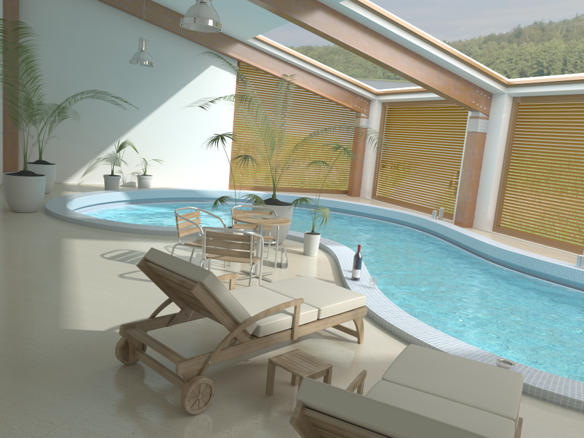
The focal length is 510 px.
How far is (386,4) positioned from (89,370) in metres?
19.8

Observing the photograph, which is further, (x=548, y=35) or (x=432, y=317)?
(x=548, y=35)

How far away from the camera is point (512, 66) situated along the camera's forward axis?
58.9 feet

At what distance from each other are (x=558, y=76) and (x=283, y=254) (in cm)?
669

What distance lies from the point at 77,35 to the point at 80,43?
20 centimetres

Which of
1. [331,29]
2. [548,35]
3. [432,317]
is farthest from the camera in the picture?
[548,35]

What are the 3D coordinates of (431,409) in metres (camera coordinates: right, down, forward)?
(0.69, 0.94, 2.50)

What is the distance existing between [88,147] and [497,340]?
11.1 metres

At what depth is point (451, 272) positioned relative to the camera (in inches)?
330

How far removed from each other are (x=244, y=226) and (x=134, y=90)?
317 inches

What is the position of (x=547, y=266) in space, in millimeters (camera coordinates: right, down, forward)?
(4195, 772, 8295)

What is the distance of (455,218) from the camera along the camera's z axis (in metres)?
11.9

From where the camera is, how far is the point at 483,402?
264cm

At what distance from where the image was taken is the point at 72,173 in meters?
13.0

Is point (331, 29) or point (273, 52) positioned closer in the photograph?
point (331, 29)

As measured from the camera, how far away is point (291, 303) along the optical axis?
3583mm

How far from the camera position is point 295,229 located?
10.9 m

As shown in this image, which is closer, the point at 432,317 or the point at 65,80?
the point at 432,317

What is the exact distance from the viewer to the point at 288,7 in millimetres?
9043

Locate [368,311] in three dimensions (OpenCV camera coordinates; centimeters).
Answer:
(77, 93, 510)

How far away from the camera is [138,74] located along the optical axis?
43.2 ft

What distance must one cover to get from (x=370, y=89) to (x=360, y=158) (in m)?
2.15

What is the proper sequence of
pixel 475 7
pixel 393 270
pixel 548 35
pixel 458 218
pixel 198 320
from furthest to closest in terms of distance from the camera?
pixel 475 7, pixel 548 35, pixel 458 218, pixel 393 270, pixel 198 320
